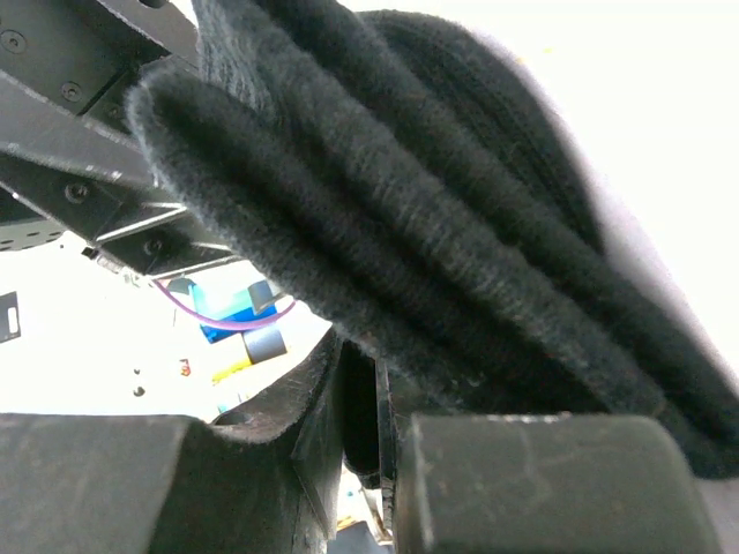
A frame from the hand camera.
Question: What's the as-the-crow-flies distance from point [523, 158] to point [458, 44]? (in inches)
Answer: I'd say 0.7 in.

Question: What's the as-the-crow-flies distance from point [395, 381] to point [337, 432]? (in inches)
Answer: I'd say 1.5 in.

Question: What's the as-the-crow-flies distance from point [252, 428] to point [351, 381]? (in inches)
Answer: I'd say 3.1 in.

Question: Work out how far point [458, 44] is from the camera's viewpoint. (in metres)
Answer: I'd say 0.058 m.

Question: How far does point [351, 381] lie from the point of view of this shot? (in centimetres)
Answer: Point [351, 381] sits about 14.1 cm away.

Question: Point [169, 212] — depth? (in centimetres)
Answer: I'd say 14.0 cm.

